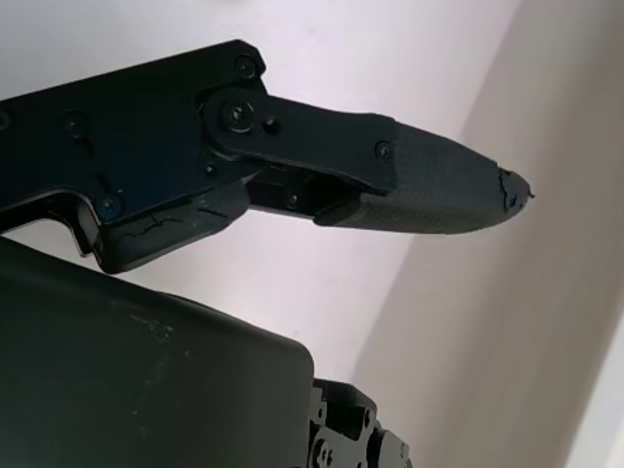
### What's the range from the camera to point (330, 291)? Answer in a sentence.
As far as I can tell, point (330, 291) is 18.9 inches from the camera.

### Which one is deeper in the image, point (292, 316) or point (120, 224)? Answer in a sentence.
Of point (120, 224) and point (292, 316), the more remote from the camera is point (292, 316).

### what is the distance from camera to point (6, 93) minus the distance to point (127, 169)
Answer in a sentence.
The range offset of point (6, 93) beyond point (127, 169) is 4.1 inches.

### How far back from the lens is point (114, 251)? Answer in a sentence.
From where the picture was taken, point (114, 251) is about 3.1 inches away.

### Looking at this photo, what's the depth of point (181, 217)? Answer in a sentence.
Point (181, 217) has a depth from the camera of 3.2 inches.

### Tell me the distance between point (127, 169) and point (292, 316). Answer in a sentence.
distance from point (127, 169) to point (292, 316) is roughly 14.3 inches

